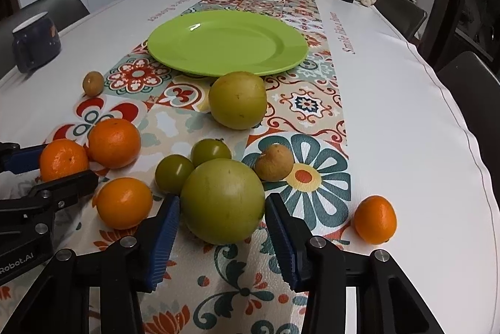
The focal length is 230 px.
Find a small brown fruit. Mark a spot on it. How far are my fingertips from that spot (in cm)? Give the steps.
Where the fingertips would meet: at (224, 200), depth ≈ 12.9 cm
Small brown fruit: at (273, 165), depth ≈ 15.1 cm
Forward = object depth - fingertip depth = 15.1 - 12.9 = 2.2 cm
Right of the fingertips ≈ 3.3 cm
Down from the fingertips ≈ -1.7 cm
Straight-line distance = sqrt(forward^2 + right^2 + down^2) = sqrt(2.2^2 + 3.3^2 + (-1.7)^2) = 4.3 cm
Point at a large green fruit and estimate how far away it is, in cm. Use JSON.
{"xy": [222, 195], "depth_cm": 11.0}
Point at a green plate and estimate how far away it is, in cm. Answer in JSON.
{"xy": [212, 42], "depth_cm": 30.5}
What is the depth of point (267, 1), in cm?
50.5
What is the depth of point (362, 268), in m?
0.062
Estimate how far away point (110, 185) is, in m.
0.129
